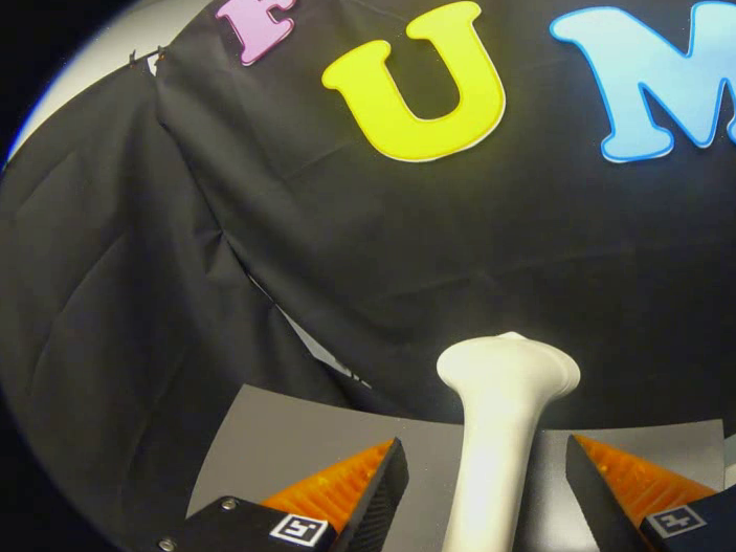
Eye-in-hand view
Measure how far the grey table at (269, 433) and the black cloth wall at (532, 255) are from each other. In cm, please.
47.9 centimetres
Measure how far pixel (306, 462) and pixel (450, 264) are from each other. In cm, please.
45.1 centimetres
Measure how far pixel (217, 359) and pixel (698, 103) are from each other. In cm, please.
112.0 centimetres
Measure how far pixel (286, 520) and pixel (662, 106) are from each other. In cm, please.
56.8 centimetres
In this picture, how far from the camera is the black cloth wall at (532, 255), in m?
0.507 metres
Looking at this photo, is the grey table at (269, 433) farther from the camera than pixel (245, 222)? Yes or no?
no
